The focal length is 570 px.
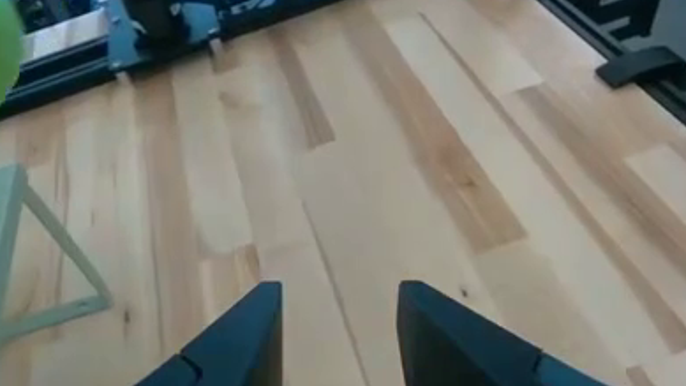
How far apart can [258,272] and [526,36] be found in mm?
328

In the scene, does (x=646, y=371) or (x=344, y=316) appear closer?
(x=646, y=371)

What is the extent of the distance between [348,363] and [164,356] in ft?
0.408

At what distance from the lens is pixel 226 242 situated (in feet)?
1.409

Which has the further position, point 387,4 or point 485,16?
point 387,4

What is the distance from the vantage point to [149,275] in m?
0.419

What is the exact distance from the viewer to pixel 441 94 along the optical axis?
0.503 meters

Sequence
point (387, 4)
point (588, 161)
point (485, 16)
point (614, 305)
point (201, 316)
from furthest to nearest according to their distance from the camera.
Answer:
1. point (387, 4)
2. point (485, 16)
3. point (588, 161)
4. point (201, 316)
5. point (614, 305)

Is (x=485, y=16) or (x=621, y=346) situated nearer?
(x=621, y=346)

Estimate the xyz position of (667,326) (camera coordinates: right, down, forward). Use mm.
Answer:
(180, 75, 331)

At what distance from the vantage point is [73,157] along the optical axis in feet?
1.764

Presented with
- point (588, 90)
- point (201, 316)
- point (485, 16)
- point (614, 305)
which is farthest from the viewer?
point (485, 16)

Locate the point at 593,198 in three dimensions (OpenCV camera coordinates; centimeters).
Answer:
(16.7, 0.4, 40.0)

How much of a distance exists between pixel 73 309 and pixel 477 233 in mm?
298

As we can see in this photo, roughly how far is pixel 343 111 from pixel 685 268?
0.282 meters

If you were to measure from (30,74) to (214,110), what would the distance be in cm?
26.5

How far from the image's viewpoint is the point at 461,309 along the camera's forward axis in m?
0.094

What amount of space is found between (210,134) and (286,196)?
11.9cm

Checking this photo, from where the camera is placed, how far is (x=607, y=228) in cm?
38.3

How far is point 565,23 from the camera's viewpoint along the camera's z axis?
540 mm

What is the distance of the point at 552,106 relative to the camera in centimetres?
46.8

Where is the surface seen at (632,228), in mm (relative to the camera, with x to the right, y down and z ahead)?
(183, 23, 380)

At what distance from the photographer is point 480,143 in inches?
17.89
